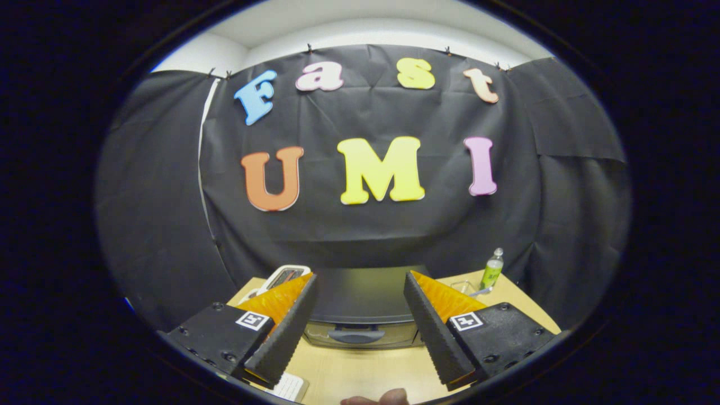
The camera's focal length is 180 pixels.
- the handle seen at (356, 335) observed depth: 24.6 centimeters
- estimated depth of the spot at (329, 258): 74.1 centimeters
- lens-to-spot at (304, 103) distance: 67.6 centimeters
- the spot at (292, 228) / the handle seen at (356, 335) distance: 58.6 centimeters
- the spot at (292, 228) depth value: 72.6 centimeters
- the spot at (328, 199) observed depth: 73.1 centimeters
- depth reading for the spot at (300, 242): 72.9 centimeters
